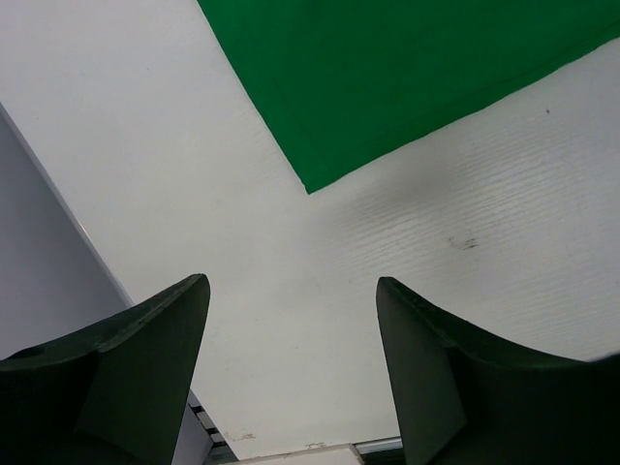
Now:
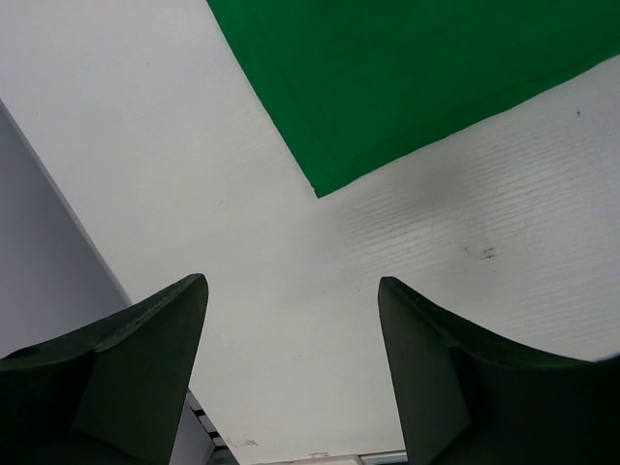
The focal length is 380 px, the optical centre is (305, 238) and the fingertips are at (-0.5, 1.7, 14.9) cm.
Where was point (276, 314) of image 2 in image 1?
[272, 308]
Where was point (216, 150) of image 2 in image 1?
[212, 151]
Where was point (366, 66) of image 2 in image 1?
[351, 70]
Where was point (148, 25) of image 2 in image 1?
[146, 33]
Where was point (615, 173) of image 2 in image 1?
[583, 166]
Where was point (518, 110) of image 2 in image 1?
[492, 110]
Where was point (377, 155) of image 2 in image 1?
[363, 153]
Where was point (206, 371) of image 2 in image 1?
[204, 367]
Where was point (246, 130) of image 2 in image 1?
[240, 132]
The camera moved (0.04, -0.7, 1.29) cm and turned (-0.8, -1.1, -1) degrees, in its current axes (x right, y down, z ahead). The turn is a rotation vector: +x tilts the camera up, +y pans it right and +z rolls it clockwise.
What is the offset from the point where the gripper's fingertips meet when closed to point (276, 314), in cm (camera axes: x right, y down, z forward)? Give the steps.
In image 1: (272, 308)
Lens distortion: small
With the camera's turn undone = (272, 308) rotated by (0.8, 1.1, 1) degrees = (278, 302)
Shift in y = 302 - 314 = -12 px
Pixels from centre = 302 - 238 = 64 px
Depth = (focal length · move down - pixels from centre · move ahead) / shift = (380 · (-0.7) - 64 · 1.29) / (-12) = (-266 - 82.56) / (-12) = -348.56 / (-12) = 29.0 cm
Right of the camera = (x - centre x) · depth / focal length = (276 - 305) · 29.0 / 380 = -2.2 cm
Down from the camera = (y - centre y) · depth / focal length = (314 - 238) · 29.0 / 380 = 5.8 cm
From the fingertips = (right, down, depth) - fingertips = (-2.2, 5.8, 29.0) - (-0.5, 1.7, 14.9) = (-1.7, 4.1, 14.1) cm
Would closing now pinch that exact spot? no
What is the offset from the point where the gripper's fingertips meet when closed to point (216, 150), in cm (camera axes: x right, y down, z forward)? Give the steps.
In image 1: (212, 151)
Lens distortion: small
With the camera's turn undone = (212, 151) rotated by (0.8, 1.1, 1) degrees = (221, 144)
Shift in y = 144 - 150 = -6 px, too small to triangulate
Depth ≈ 25.4 cm
Right of the camera = (x - centre x) · depth / focal length = (216 - 305) · 25.4 / 380 = -5.9 cm
Down from the camera = (y - centre y) · depth / focal length = (150 - 238) · 25.4 / 380 = -5.9 cm
From the fingertips = (right, down, depth) - fingertips = (-5.9, -5.9, 25.4) - (-0.5, 1.7, 14.9) = (-5.4, -7.6, 10.5) cm
Would closing now pinch that exact spot? no
